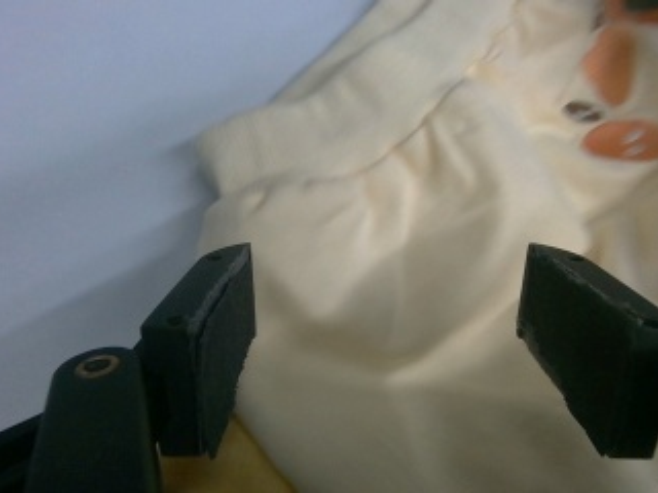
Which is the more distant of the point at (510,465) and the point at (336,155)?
point at (336,155)

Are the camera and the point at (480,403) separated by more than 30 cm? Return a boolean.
False

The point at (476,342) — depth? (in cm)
12.2

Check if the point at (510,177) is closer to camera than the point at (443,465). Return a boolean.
False

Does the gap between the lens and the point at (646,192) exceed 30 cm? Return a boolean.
False

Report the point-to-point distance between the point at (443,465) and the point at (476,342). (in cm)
3.4

